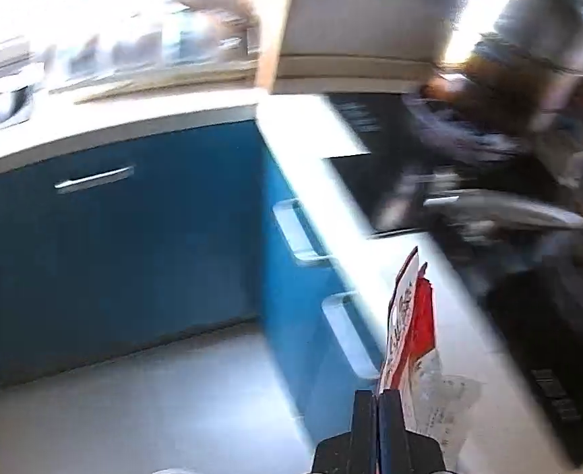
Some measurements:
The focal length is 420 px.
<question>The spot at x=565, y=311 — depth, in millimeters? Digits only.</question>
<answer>482</answer>
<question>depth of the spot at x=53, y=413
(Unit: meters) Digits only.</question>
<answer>1.006</answer>
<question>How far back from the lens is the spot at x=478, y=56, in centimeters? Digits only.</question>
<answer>60.2</answer>
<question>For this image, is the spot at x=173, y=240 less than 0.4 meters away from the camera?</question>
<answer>no</answer>
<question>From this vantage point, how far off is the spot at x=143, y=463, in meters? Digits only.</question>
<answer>0.955</answer>
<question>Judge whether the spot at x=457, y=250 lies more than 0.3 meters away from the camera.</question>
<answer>yes</answer>
